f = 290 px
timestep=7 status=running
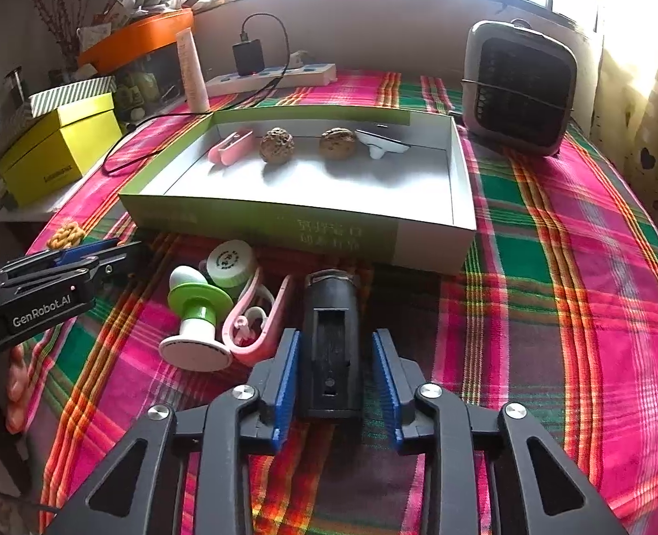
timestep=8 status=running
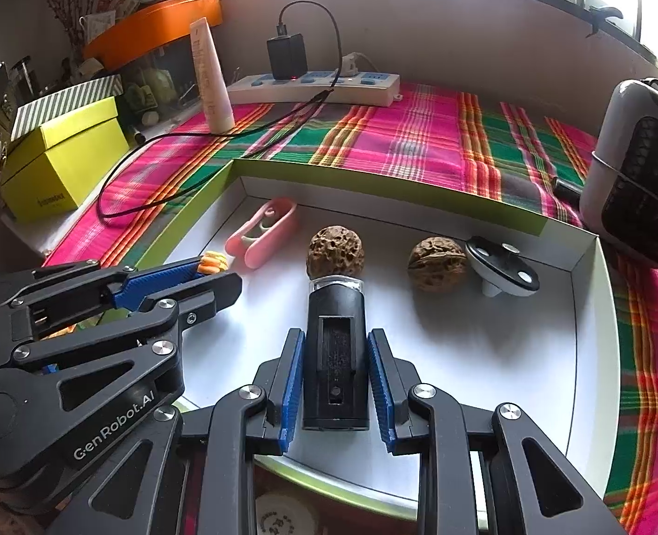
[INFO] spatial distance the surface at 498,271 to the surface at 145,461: 15.3 cm
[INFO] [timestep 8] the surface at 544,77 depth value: 28.4 cm
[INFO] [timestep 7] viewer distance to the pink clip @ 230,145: 23.1 cm
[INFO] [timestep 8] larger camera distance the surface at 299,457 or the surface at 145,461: The surface at 299,457
